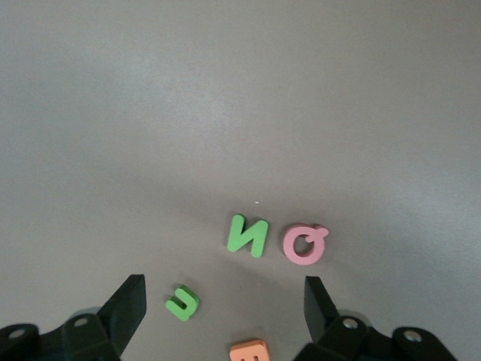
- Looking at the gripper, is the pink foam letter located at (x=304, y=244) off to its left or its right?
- Right.
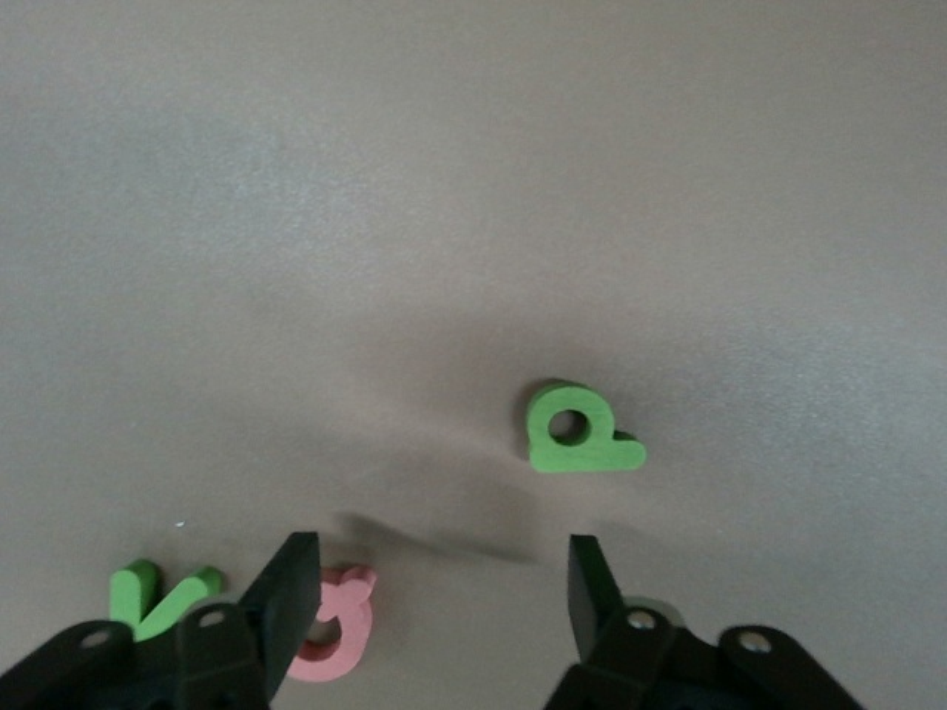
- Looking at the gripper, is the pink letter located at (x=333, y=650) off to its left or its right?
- Left.
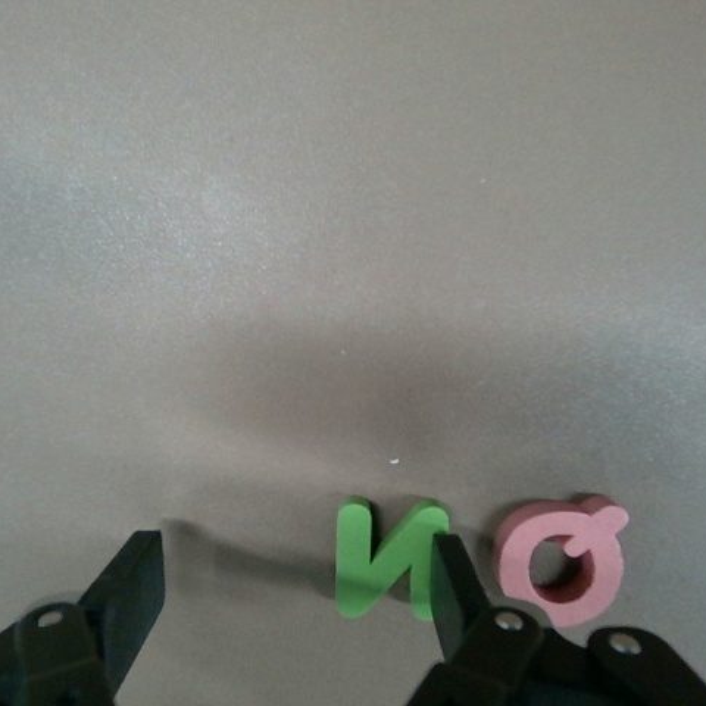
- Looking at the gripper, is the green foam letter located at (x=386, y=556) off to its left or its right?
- Right.
